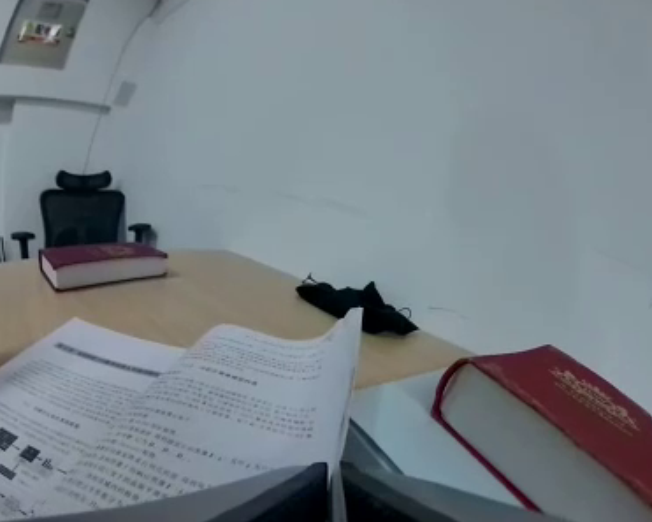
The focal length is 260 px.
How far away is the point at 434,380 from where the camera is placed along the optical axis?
21.7cm

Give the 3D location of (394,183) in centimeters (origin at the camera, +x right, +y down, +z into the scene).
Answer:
(15.4, -18.1, 61.3)

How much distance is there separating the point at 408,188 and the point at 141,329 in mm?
569

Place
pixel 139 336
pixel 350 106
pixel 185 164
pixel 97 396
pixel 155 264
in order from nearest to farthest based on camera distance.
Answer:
pixel 97 396, pixel 139 336, pixel 155 264, pixel 350 106, pixel 185 164

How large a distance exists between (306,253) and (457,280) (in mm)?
397

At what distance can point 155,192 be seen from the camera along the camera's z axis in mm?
1239

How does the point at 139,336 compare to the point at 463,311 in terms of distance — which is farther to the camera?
the point at 463,311

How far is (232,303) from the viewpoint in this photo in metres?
0.455

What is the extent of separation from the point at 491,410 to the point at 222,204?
3.241ft

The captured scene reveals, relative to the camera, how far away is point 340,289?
2.104 feet

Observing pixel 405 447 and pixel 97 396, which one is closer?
pixel 405 447

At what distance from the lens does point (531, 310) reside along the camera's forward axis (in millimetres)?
446

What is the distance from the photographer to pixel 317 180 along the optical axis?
0.728 metres

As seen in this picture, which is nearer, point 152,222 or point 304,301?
point 304,301

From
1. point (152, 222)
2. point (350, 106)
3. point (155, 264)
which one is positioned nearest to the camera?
point (155, 264)

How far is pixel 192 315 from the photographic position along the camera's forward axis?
1.210 feet

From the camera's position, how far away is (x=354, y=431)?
0.133 meters

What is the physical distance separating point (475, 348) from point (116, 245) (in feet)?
2.635

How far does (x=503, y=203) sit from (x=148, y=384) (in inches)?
24.88

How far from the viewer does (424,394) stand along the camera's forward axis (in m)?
0.187

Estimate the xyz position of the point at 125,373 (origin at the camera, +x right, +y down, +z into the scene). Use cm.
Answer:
(-18.6, 9.2, 19.6)

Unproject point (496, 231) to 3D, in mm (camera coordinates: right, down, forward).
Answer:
(340, -75, 493)

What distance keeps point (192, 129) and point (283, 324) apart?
1.047 meters
